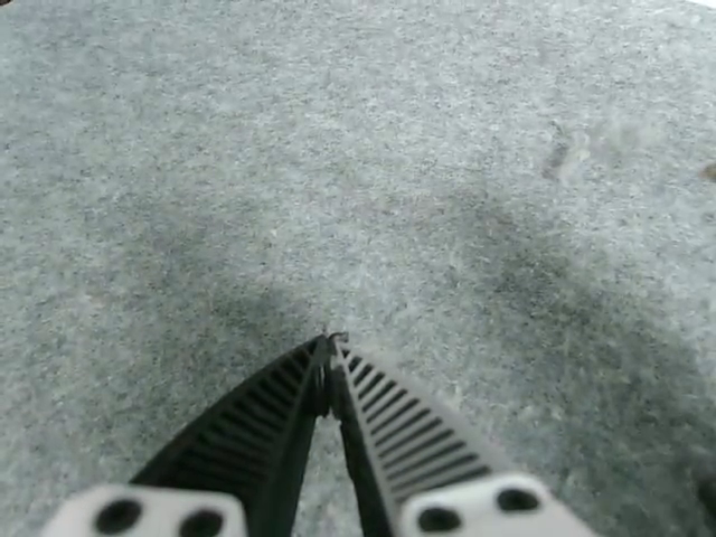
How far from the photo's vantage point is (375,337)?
0.213 metres

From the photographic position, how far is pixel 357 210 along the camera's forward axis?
25.3 cm

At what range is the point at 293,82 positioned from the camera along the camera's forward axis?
31.1cm

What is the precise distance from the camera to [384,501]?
79 mm

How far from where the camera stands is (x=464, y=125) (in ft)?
0.940

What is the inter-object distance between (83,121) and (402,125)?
0.606 feet

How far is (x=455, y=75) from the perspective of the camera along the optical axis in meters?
0.312

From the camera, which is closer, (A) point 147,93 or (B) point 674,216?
(B) point 674,216

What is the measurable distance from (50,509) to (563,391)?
19.4 cm

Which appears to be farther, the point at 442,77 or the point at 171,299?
the point at 442,77

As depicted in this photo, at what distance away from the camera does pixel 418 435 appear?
9.3 centimetres

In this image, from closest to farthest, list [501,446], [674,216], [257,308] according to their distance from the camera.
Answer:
[501,446]
[257,308]
[674,216]

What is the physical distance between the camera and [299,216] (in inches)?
9.88

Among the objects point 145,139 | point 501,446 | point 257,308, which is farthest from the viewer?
point 145,139

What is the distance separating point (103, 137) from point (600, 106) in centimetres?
28.5

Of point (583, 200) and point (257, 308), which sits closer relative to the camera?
point (257, 308)

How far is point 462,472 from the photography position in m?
0.082

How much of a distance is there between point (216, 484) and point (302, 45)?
1.020ft

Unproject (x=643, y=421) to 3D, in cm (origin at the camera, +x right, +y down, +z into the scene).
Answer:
(10.7, 5.7, 19.1)

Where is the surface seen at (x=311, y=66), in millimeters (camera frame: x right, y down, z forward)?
(-31, -128, 320)

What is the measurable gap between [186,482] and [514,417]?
0.143 m

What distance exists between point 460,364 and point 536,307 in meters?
0.045

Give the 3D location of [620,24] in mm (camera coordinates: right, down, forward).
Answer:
(176, -166, 341)
